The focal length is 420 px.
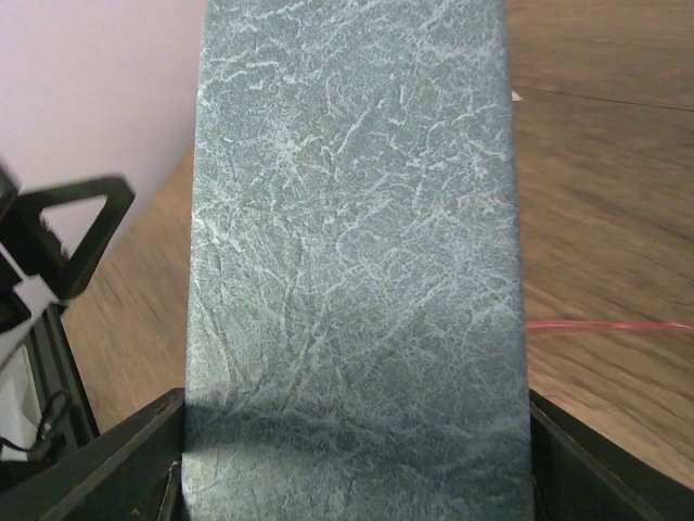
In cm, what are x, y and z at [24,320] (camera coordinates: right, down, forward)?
(-18.0, 3.4, 23.4)

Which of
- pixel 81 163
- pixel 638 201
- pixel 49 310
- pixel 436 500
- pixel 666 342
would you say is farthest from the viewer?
pixel 49 310

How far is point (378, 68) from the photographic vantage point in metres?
0.085

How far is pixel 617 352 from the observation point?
22.2 centimetres

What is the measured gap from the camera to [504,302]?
7.5cm

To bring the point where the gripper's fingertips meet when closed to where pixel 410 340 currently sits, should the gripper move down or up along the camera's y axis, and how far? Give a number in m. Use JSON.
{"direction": "up", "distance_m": 0.020}

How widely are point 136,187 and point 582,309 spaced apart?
0.590m

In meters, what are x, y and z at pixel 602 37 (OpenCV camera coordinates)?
(0.188, -0.163, 0.305)

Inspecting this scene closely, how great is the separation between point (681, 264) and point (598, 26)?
0.646 feet

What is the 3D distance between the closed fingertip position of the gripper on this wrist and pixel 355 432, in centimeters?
1.9

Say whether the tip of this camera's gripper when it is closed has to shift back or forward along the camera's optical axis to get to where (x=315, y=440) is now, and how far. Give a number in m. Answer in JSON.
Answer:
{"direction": "back", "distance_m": 0.018}

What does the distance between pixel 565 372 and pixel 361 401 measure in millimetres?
197

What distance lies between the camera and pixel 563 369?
0.232 meters

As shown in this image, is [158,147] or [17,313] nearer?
[17,313]

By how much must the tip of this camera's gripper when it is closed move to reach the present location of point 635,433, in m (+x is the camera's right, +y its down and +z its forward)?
(0.140, 0.050, 0.109)

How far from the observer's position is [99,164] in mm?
568

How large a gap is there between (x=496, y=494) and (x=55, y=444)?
50.2cm

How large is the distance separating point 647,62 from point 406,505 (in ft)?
1.084

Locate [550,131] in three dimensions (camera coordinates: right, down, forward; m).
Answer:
(0.145, -0.090, 0.296)

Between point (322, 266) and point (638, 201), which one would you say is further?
point (638, 201)

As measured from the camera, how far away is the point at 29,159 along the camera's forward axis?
0.517m

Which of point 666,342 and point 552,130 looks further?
point 552,130

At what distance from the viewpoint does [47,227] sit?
23.8 centimetres

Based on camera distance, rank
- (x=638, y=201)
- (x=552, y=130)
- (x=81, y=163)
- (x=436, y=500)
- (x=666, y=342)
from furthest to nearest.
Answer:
1. (x=81, y=163)
2. (x=552, y=130)
3. (x=638, y=201)
4. (x=666, y=342)
5. (x=436, y=500)

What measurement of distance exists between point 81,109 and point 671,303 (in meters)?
0.628

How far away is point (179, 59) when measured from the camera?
1.883 feet

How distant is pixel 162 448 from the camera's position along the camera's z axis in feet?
0.259
